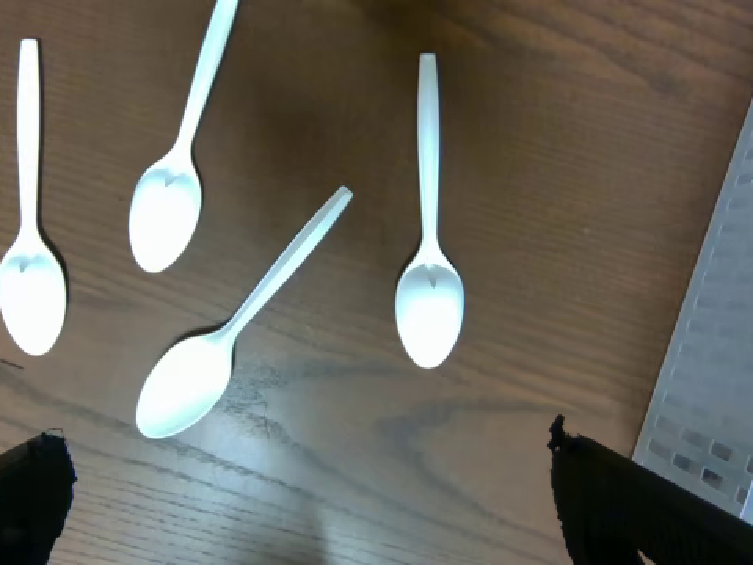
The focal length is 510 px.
How far to the left or right of where the gripper is pointing is the white spoon seen at x=430, y=287? In centimeters, please.
Answer:
From here, 6.9 centimeters to the right.
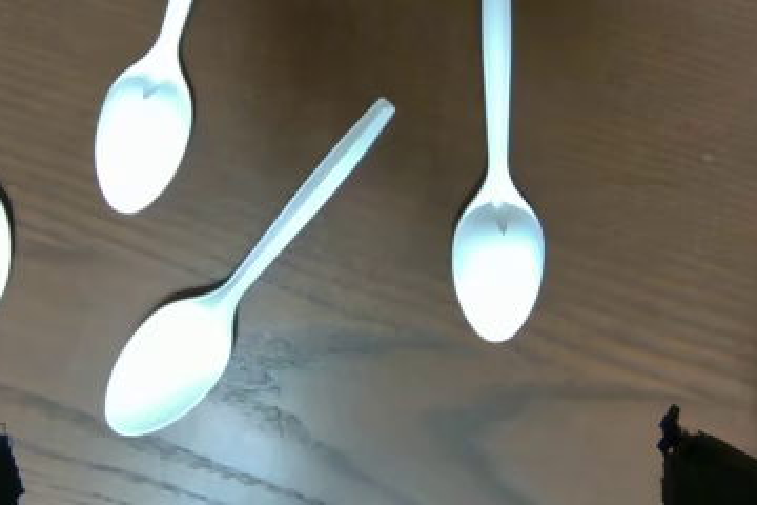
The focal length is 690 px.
How far to the left or right of where the gripper is pointing is the white spoon seen at x=499, y=234? In centimeters, please.
Answer:
From here, 6.9 centimeters to the right.
